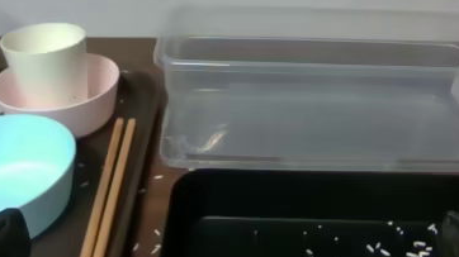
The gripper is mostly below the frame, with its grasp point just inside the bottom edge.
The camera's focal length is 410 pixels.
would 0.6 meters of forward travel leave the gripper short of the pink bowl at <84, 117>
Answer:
Nope.
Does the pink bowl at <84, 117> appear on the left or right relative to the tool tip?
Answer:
Left.
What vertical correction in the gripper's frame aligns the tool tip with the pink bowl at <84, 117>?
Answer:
0.104 meters down.
